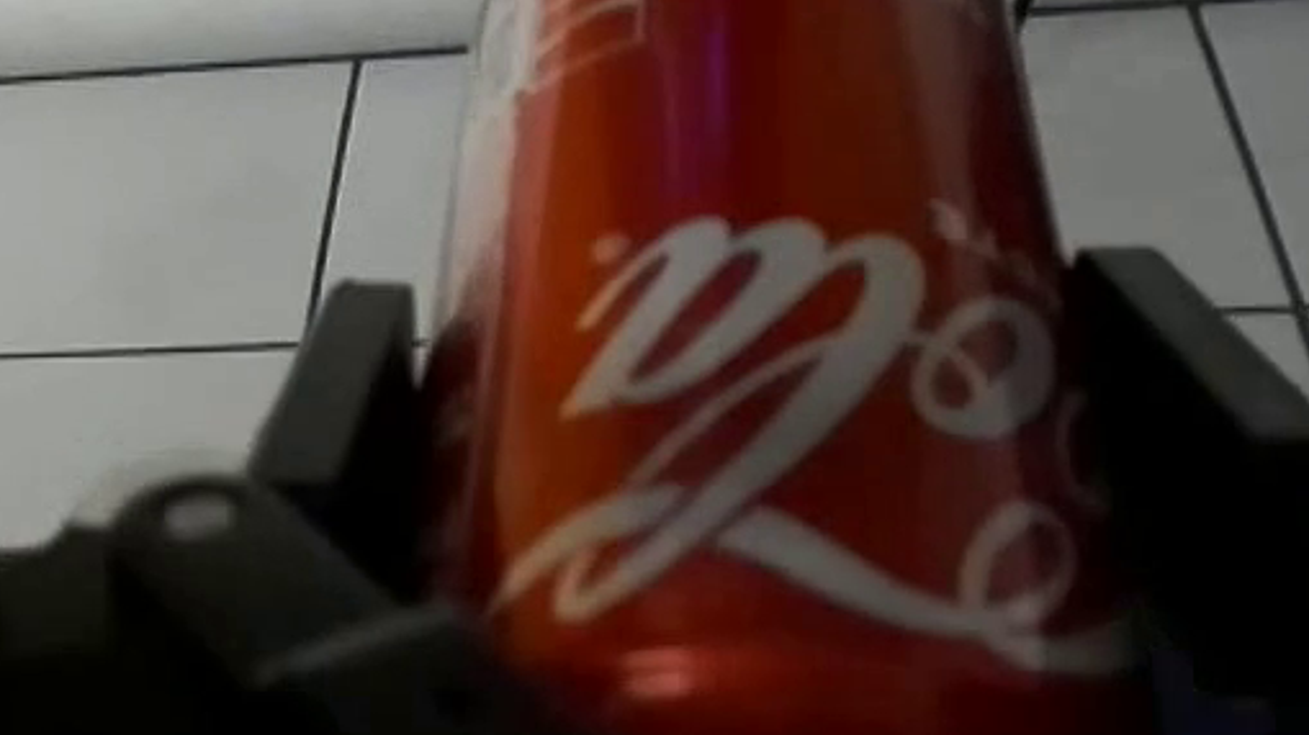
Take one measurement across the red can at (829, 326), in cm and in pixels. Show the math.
Physical size ≈ 5.1 cm
Opposite edges: (437, 402), (1063, 282)
Size in pixels = √((1063 − 437)² + (402 − 282)²) = 637 px
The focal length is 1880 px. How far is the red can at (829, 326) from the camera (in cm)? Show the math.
Distance = focal length × physical size ÷ size in pixels = 1880 × 5.1 ÷ 637 = 15.1 cm
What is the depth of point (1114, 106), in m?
0.847
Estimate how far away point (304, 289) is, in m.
0.843
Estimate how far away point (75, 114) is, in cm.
97.4
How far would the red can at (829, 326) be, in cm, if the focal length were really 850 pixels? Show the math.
Distance = focal length × physical size ÷ size in pixels = 850 × 5.1 ÷ 637 = 6.8 cm
